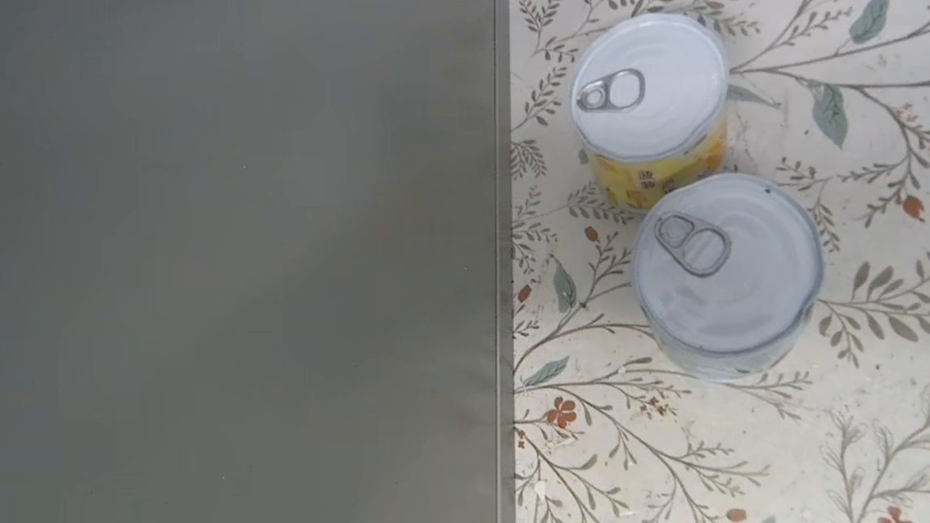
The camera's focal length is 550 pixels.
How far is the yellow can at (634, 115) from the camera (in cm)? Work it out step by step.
Actual span ≈ 7.0 cm
Edge pixels: (582, 137), (728, 77)
Span in the image = sqrt((728 - 582)^2 + (137 - 77)^2) = 158 px
Depth = focal length * actual span / span in the image = 550 * 7.0 / 158 = 24.4 cm
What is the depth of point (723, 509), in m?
0.259
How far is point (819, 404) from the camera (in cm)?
25.6
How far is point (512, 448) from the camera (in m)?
0.301
